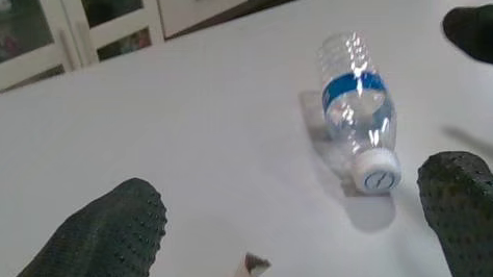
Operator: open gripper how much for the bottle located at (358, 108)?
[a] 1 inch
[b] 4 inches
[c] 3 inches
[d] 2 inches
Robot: d
